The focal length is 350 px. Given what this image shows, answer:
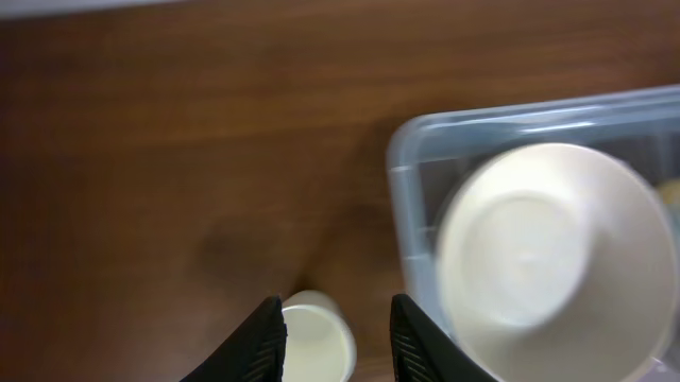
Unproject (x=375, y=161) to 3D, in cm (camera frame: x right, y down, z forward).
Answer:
(3.5, -3.1, 35.1)

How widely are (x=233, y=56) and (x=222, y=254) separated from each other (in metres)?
0.202

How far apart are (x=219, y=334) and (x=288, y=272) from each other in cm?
9.4

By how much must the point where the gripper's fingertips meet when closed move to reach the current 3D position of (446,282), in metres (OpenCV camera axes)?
(0.090, 0.043, 0.195)

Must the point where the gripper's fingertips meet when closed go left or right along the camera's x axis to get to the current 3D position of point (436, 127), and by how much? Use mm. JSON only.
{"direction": "right", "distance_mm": 60}

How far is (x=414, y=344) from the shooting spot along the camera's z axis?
70mm

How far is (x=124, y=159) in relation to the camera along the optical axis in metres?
0.348

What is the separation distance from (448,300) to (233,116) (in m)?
0.269

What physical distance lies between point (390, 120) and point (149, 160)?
0.816ft

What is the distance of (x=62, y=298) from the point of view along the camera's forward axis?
13.53 inches

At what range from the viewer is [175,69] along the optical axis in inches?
13.83

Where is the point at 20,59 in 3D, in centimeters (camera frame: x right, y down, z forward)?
(-32.8, -13.5, 35.0)

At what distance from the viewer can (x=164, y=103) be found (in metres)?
0.350

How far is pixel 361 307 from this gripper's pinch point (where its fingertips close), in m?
0.266

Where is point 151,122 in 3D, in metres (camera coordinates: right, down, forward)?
(-0.194, -0.071, 0.350)

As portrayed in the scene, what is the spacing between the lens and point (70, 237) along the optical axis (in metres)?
0.346

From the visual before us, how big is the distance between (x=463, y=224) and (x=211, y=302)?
256 mm

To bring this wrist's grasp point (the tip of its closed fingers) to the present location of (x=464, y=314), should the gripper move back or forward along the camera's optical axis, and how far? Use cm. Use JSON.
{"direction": "forward", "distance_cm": 20.8}

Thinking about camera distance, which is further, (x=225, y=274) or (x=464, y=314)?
(x=225, y=274)

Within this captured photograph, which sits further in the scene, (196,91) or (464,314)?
(196,91)

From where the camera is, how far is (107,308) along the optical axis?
34.4 centimetres

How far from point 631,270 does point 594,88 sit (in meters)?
0.186

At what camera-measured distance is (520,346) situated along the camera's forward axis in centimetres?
30.9

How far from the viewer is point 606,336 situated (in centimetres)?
29.7
